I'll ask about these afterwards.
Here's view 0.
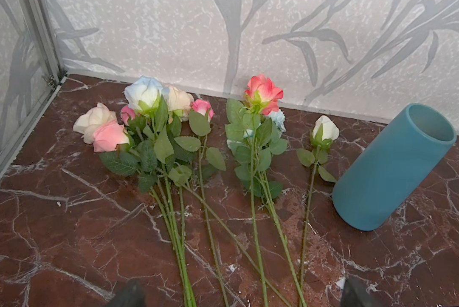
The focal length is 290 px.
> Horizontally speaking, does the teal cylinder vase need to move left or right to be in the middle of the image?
left
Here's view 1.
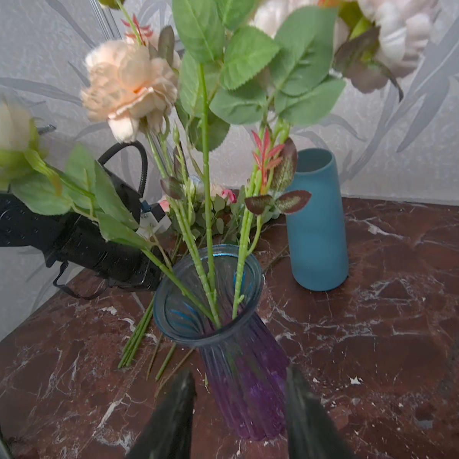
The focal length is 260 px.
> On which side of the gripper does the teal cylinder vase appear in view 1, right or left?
right
